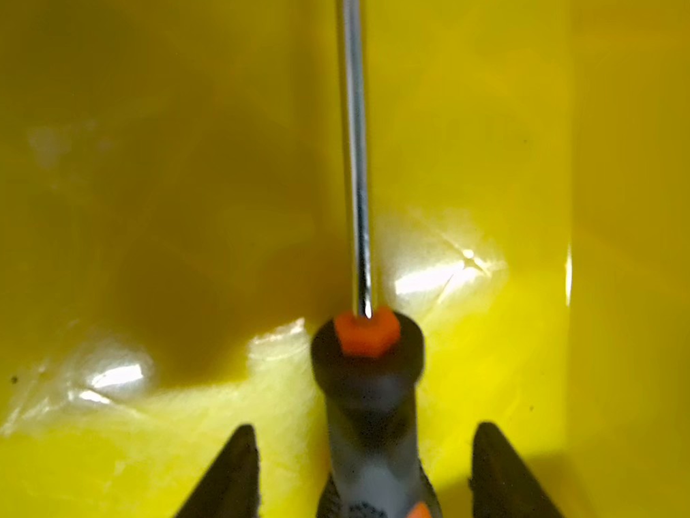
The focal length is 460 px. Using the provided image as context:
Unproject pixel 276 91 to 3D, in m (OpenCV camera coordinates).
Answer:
(-0.014, -0.033, 0.092)

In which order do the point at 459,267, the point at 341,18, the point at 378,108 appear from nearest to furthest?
the point at 341,18 → the point at 378,108 → the point at 459,267

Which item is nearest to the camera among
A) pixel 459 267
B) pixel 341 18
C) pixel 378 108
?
pixel 341 18

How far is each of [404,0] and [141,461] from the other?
114mm

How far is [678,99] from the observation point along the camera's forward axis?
7.7cm

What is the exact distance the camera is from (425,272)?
0.382ft

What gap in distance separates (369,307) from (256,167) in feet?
0.118

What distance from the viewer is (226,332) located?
11.0 centimetres

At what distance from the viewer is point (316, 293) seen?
112 millimetres

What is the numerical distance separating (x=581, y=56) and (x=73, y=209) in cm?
11.1

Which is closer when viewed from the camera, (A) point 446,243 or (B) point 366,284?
(B) point 366,284

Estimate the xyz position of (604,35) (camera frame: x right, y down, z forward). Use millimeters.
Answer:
(55, -44, 89)

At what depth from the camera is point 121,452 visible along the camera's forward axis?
0.376 feet

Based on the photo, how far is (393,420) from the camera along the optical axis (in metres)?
0.092

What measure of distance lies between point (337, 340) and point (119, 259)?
4.7cm

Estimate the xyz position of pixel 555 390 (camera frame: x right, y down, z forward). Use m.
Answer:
(0.063, 0.036, 0.142)

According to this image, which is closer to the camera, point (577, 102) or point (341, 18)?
point (341, 18)

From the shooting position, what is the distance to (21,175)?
3.38 inches

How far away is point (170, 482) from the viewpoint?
12.2cm

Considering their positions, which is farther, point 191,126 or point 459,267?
point 459,267

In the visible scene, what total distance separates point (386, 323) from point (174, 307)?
0.047 meters

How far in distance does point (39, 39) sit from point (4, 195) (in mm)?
28

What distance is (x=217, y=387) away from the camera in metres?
0.115
